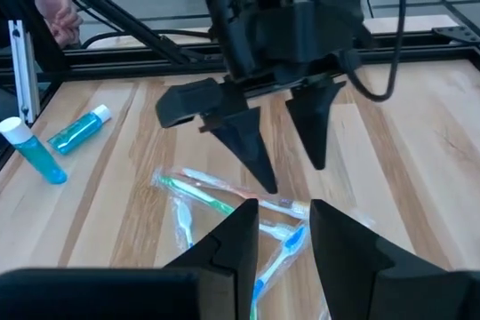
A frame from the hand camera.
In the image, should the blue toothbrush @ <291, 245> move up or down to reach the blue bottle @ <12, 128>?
Up.

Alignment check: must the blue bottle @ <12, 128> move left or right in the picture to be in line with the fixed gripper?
Right.

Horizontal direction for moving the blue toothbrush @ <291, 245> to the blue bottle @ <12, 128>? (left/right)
Left.

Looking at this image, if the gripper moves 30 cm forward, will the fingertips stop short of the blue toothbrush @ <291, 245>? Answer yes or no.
No.

